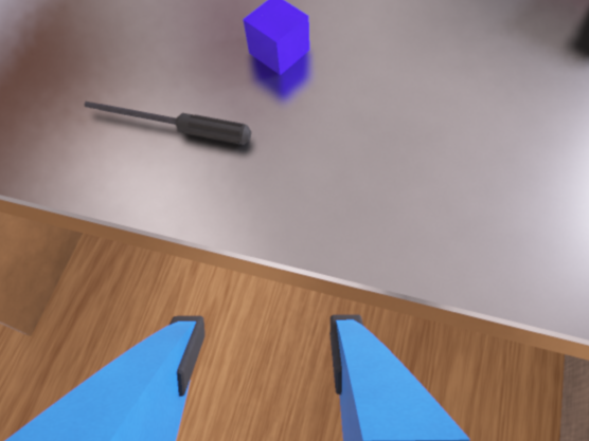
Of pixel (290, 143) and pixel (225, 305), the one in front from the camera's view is pixel (290, 143).
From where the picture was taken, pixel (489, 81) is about 34 cm away.
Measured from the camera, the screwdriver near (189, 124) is 32 cm away.
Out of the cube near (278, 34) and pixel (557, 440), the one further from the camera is pixel (557, 440).
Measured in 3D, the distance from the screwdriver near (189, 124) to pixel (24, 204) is 11 cm.
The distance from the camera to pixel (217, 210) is 31 cm.
